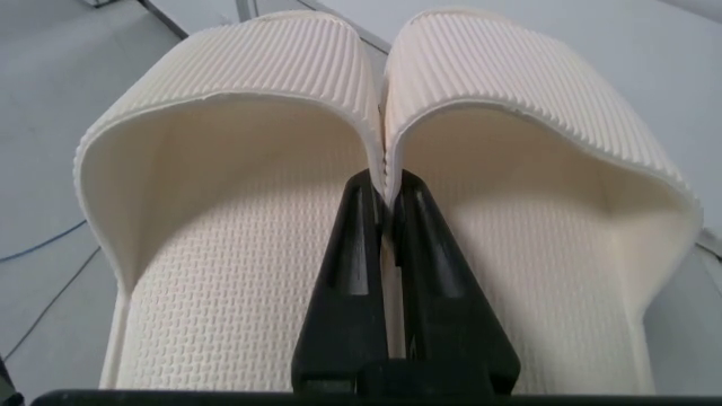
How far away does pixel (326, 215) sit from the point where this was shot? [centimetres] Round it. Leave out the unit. 21
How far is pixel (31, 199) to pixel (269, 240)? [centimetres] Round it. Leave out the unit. 148
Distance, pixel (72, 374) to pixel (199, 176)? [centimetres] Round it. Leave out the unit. 114
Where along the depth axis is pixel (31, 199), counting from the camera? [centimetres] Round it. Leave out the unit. 124
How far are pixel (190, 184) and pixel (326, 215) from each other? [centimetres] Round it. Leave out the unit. 8
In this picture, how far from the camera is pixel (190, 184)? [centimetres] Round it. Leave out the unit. 21
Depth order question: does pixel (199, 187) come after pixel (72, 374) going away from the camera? No
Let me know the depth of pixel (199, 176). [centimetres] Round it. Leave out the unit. 21
